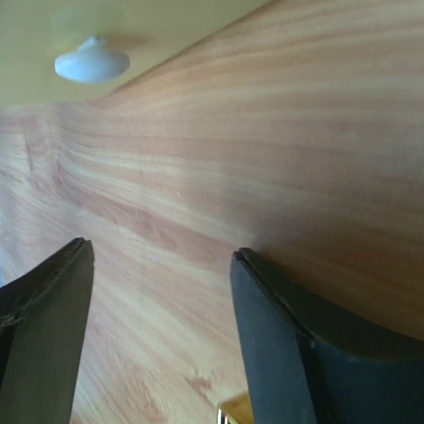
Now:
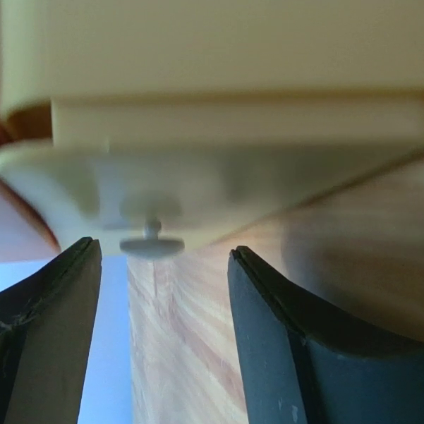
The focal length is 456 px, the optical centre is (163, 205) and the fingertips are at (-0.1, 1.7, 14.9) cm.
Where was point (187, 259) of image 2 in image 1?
[79, 118]
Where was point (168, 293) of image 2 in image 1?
[50, 163]
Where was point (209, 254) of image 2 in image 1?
[115, 103]
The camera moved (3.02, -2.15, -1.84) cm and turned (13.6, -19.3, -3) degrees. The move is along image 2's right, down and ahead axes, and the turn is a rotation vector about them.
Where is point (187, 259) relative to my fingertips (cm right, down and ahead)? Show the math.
Match in image 1: (79, 118)
Lens distortion: small
With the camera's turn undone = (79, 118) rotated by (-13.6, 19.3, 3) degrees = (237, 228)
Shift in x = 237 − 187 = 50 px
Pixels from centre = 237 − 163 = 74 px
Depth = (focal length × move right − pixels from centre × move ahead) ÷ shift = (456 × 3.02 − 74 × (-1.84)) ÷ 50 = (1377.12 − (-136.16)) ÷ 50 = 1513.28 ÷ 50 = 30.3 cm
Right of the camera = (x − centre x) × depth ÷ focal length = (187 − 163) × 30.3 ÷ 456 = 1.6 cm
Down from the camera = (y − centre y) × depth ÷ focal length = (259 − 205) × 30.3 ÷ 456 = 3.6 cm
From the fingertips = (right, down, depth) − fingertips = (1.6, 3.6, 30.3) − (-0.1, 1.7, 14.9) = (1.7, 1.9, 15.4) cm
If I closed now, would that point be between the fingertips? no
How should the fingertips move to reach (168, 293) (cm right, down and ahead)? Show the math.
Match in image 1: (50, 163)
Lens distortion: small
With the camera's turn undone = (50, 163) rotated by (-13.6, 19.3, 3) degrees = (206, 271)
Shift in x = 206 − 168 = 38 px
Pixels from centre = 206 − 163 = 43 px
Depth = (focal length × move right − pixels from centre × move ahead) ÷ shift = (456 × 3.02 − 43 × (-1.84)) ÷ 38 = (1377.12 − (-79.12)) ÷ 38 = 1456.24 ÷ 38 = 38.3 cm
Right of the camera = (x − centre x) × depth ÷ focal length = (168 − 163) × 38.3 ÷ 456 = 0.4 cm
Down from the camera = (y − centre y) × depth ÷ focal length = (293 − 205) × 38.3 ÷ 456 = 7.4 cm
From the fingertips = (right, down, depth) − fingertips = (0.4, 7.4, 38.3) − (-0.1, 1.7, 14.9) = (0.5, 5.7, 23.4) cm
If I closed now, would that point be between the fingertips? no
